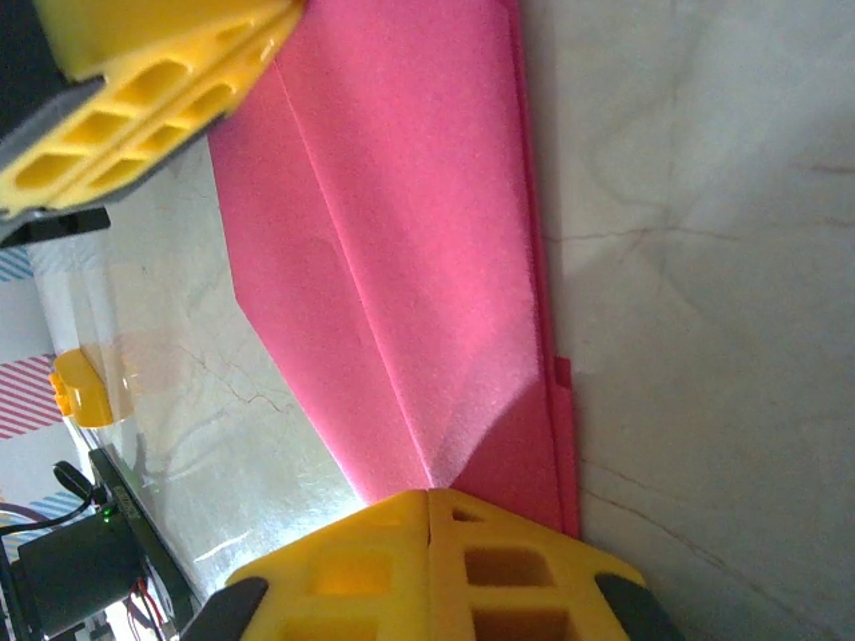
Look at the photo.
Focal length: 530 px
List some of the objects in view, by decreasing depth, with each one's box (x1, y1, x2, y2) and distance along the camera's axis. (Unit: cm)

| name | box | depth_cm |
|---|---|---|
| yellow plastic object | [49, 349, 114, 429] | 33.6 |
| yellow plastic object | [0, 0, 305, 215] | 7.8 |

